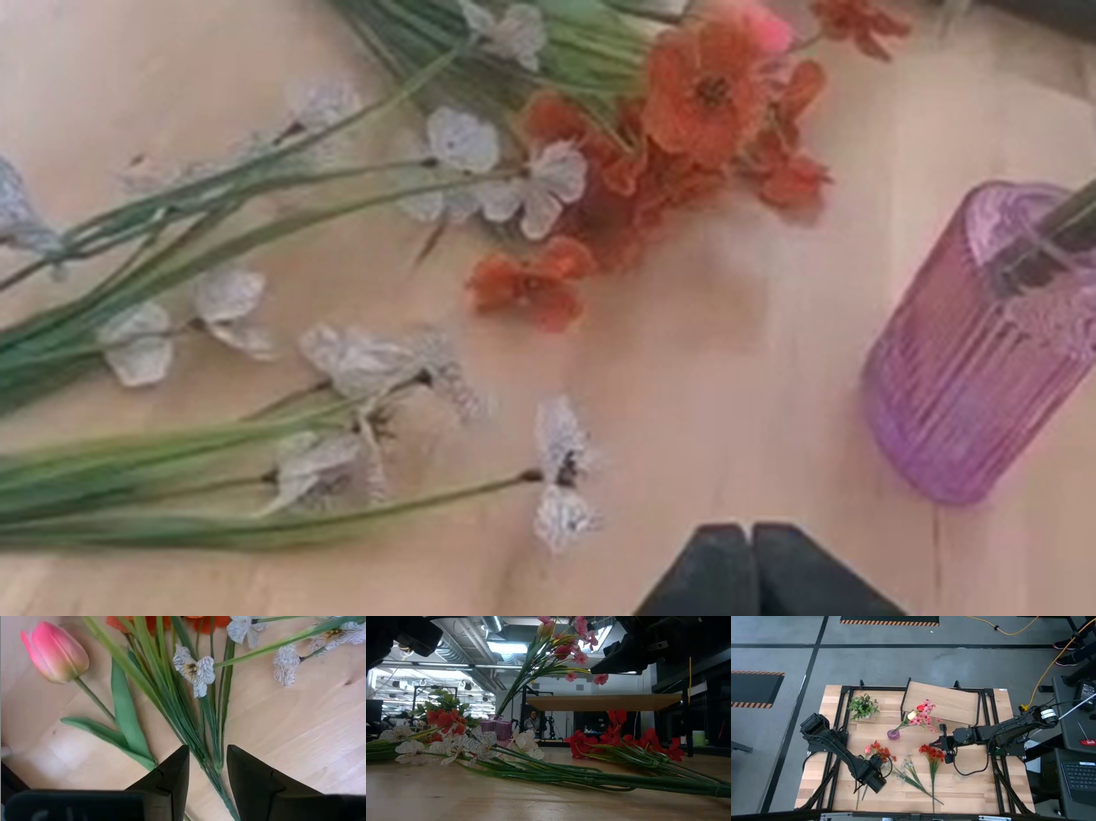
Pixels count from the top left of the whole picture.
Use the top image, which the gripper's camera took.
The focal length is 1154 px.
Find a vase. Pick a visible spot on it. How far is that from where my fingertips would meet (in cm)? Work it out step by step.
Where the fingertips would meet: at (758, 593), depth ≈ 10.9 cm
Vase: at (984, 348), depth ≈ 28.9 cm
Forward = object depth − fingertip depth = 28.9 − 10.9 = 18.0 cm
Right of the fingertips ≈ 7.5 cm
Down from the fingertips ≈ -3.1 cm
Distance = √(forward² + right² + down²) = √(18.0² + 7.5² + (-3.1)²) = 19.7 cm
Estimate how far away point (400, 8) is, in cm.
39.8
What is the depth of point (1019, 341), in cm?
28.1
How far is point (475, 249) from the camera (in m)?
0.347
